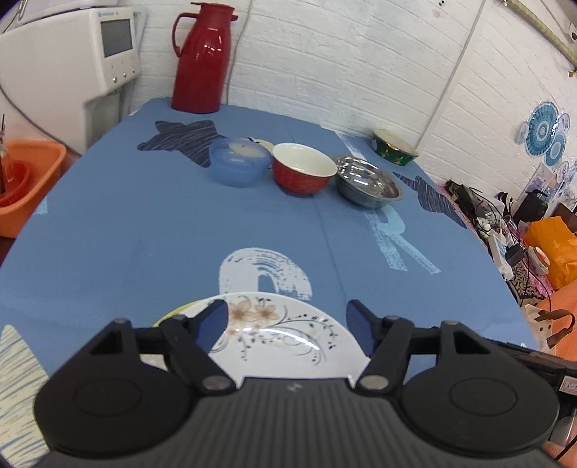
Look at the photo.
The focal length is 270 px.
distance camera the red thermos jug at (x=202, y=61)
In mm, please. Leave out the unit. 511
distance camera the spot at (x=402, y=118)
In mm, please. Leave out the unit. 793
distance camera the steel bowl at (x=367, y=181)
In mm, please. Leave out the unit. 506
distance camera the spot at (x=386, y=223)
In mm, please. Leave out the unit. 459
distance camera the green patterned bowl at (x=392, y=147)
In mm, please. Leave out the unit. 701
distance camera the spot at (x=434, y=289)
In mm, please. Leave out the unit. 368
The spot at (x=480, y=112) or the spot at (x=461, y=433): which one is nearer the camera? spot at (x=461, y=433)
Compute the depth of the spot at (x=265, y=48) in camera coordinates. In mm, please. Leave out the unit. 600
